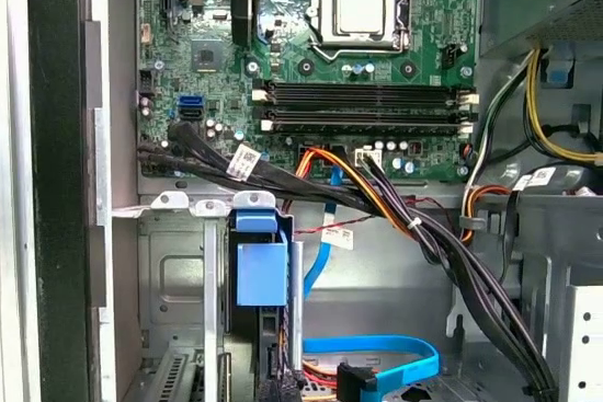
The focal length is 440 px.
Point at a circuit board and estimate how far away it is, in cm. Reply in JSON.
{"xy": [190, 55], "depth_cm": 30.6}
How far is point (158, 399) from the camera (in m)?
0.254
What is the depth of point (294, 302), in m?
0.192
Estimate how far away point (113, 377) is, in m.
0.171
